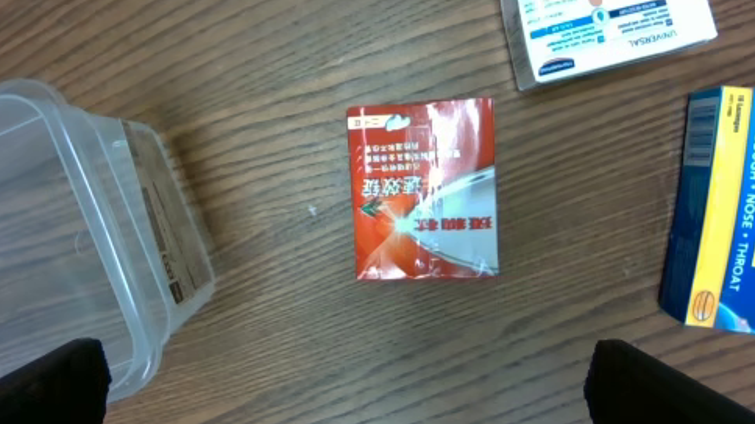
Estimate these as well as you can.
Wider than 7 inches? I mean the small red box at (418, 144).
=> No.
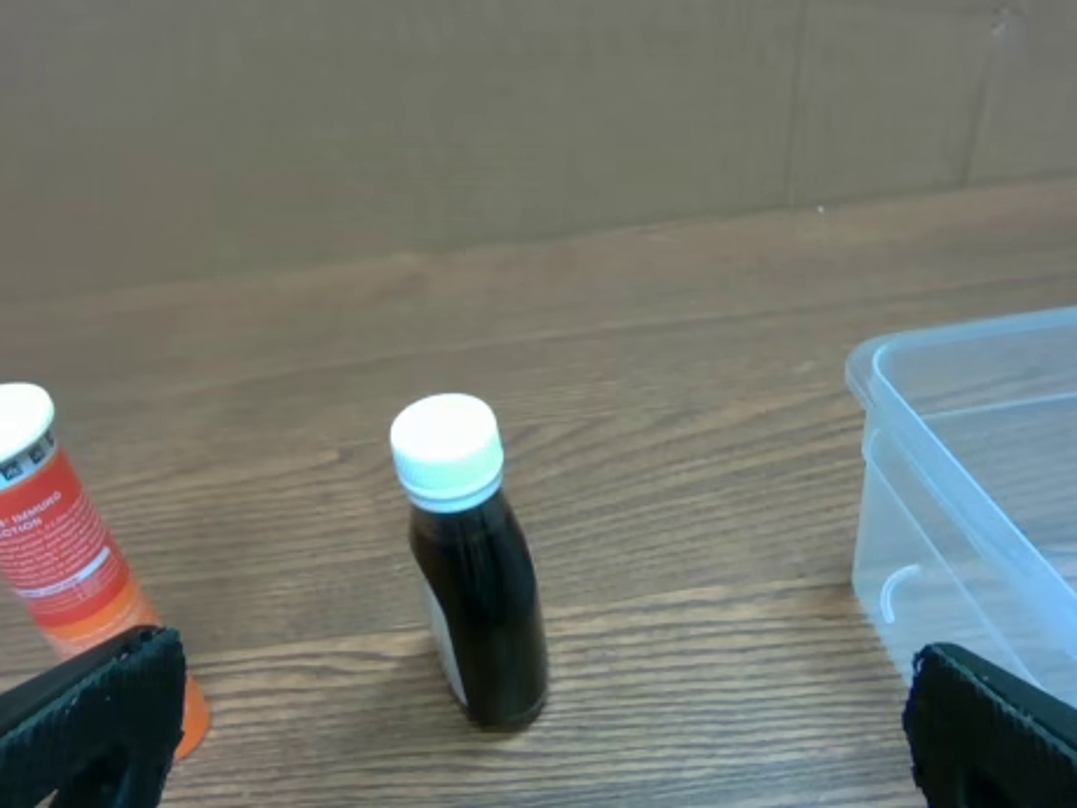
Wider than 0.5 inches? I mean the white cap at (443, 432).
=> Yes.
